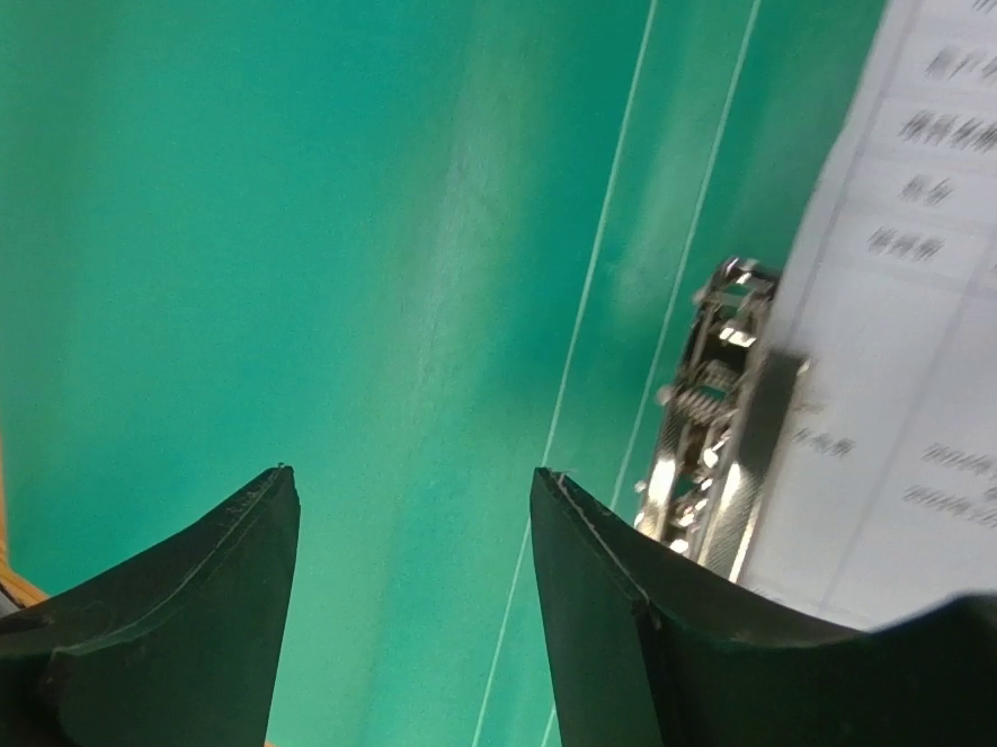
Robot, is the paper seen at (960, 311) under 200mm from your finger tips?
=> Yep.
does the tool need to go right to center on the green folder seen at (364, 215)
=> Nope.
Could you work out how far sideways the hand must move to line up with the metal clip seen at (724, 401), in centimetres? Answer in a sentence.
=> The horizontal offset in the image from the tool tip to the metal clip seen at (724, 401) is 7.1cm to the right.
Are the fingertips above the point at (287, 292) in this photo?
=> Nope.
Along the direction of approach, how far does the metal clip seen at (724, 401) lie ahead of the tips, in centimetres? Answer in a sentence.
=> Along the tool axis, the metal clip seen at (724, 401) sits beyond the tool tip by 2.3cm.
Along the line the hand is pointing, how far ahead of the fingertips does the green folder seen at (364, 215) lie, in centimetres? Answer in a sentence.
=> Along the tool axis, the green folder seen at (364, 215) sits beyond the tool tip by 8.5cm.
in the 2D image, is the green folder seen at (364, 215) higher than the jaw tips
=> Yep.
